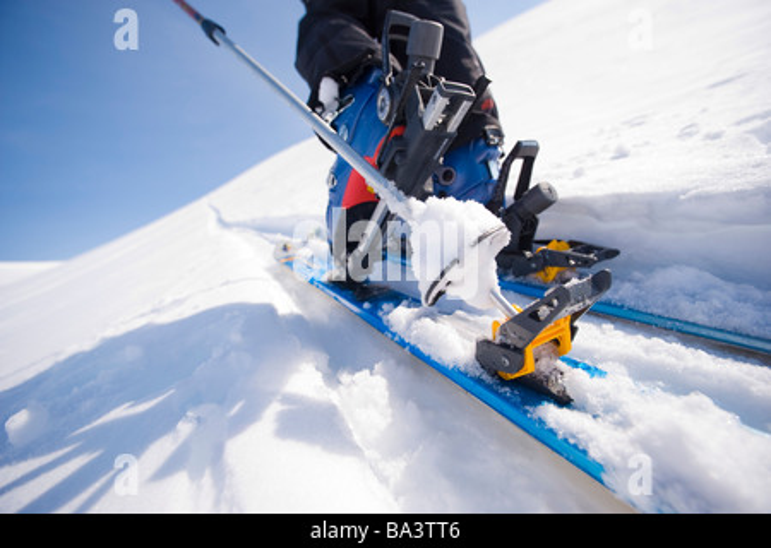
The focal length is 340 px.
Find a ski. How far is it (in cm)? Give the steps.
Location: (468, 381)
Opposite edges: (280, 247), (602, 466)
Size in the image = sqrt((602 - 280)^2 + (466 - 247)^2) = 389 px
Actual size: about 48.0 cm
Distance from the camera = focal length * actual size / size in the image = 340 * 48.0 / 389 = 42.0 cm
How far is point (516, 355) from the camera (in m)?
0.381
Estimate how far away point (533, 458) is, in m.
0.384
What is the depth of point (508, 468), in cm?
37.7
